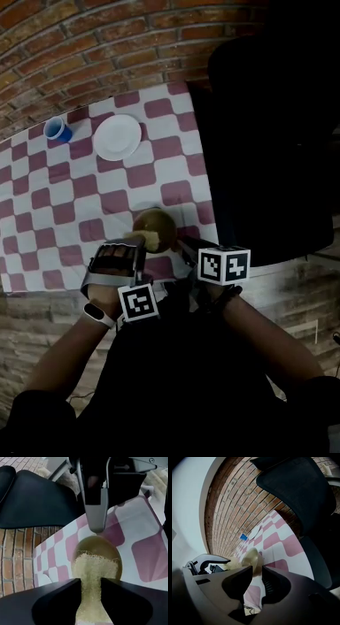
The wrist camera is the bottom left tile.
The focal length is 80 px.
(1) How far does the camera sit from point column 144, row 591?
Solution: Roughly 5.0 cm.
(2) Find the distance between point column 151, row 522 and point column 144, row 591.
Solution: Roughly 16.1 cm.
(3) How far does point column 127, row 505 lie from the point of view of this shot?
Solution: Roughly 18.5 cm.
(4) What's the distance from my viewpoint to point column 100, row 494?
Solution: Roughly 8.6 cm.
(5) Of the two, point column 151, row 522 and point column 155, row 578, which is closest to the camera?
Solution: Point column 155, row 578.
(6) what's the real distance point column 155, row 578 to point column 115, row 544
Solution: Roughly 11.6 cm.
